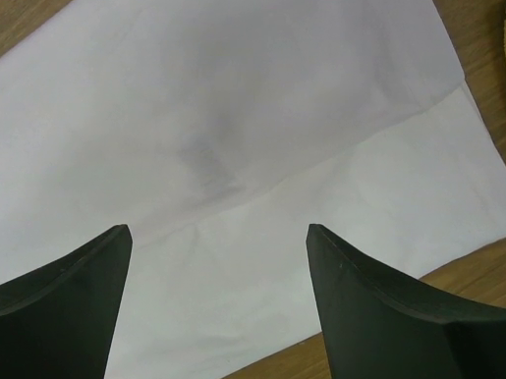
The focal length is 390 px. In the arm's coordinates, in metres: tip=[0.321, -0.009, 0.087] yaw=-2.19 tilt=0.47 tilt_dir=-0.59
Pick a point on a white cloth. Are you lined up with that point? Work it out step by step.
White cloth: at (183, 107)
Where the gripper would land: (222, 168)
Offset right in the picture ≈ -0.020 m
Offset up in the picture ≈ 0.035 m
Picture right, in the arm's axes = (cos(yaw), sin(yaw)) = (cos(-2.19), sin(-2.19)) = (-0.580, -0.814)
Picture up, in the arm's axes = (-sin(yaw), cos(yaw)) = (0.814, -0.580)
Move = offset right × picture right + offset up × picture up = -0.020 × (-0.580, -0.814) + 0.035 × (0.814, -0.580) = (0.040, -0.004) m
Target = tip + move = (0.321, -0.009) + (0.040, -0.004) = (0.361, -0.013) m
Length of the move = √(0.040² + (-0.004)²) = 0.040 m
Lined up (within 0.02 m)? 0.040 ≥ 0.02, so no
